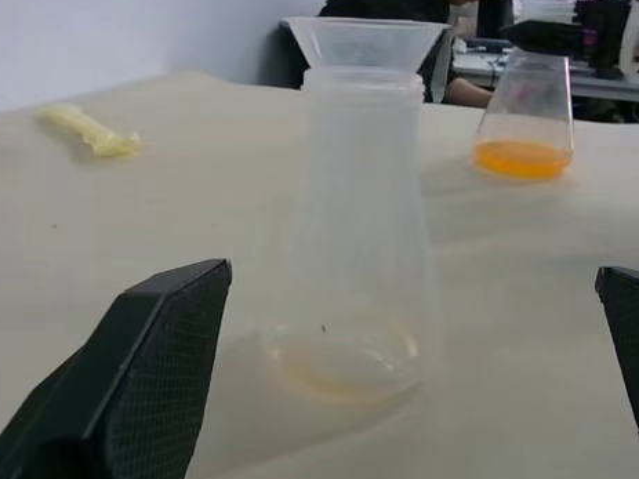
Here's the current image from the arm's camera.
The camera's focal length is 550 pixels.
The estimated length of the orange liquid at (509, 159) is 0.08 m.
